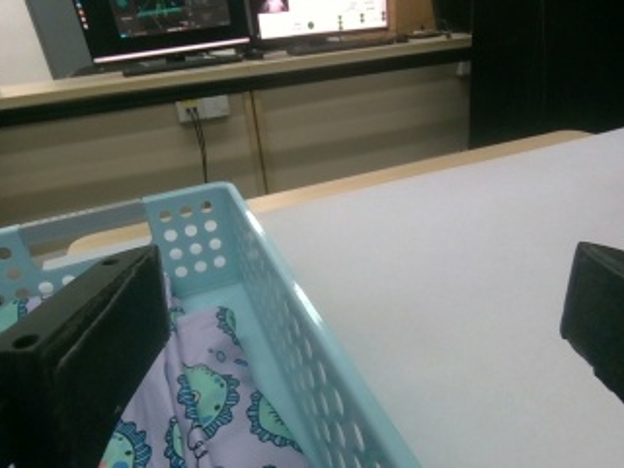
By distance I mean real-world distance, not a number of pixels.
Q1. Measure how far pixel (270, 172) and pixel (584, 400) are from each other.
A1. 4.8 ft

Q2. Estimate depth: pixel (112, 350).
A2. 0.2 ft

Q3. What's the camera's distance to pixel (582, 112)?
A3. 4.3 ft

